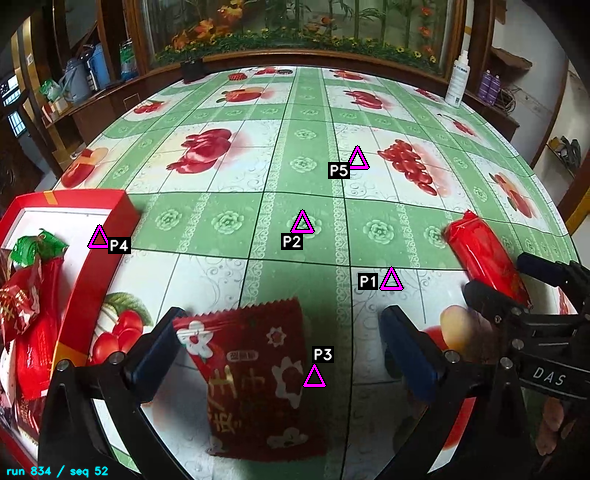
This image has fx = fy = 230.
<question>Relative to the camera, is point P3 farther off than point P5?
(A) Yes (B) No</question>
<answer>B</answer>
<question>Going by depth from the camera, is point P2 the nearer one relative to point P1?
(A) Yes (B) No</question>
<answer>B</answer>
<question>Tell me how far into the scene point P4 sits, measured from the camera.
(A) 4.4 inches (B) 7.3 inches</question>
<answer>A</answer>
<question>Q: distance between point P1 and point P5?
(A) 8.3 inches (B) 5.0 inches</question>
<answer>B</answer>
